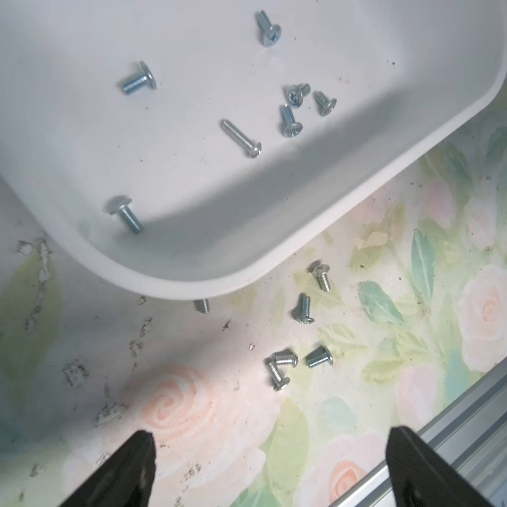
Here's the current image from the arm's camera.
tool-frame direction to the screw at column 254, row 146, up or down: up
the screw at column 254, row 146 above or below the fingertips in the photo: above
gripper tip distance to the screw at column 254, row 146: 0.134 m
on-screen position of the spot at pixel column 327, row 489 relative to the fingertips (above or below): below
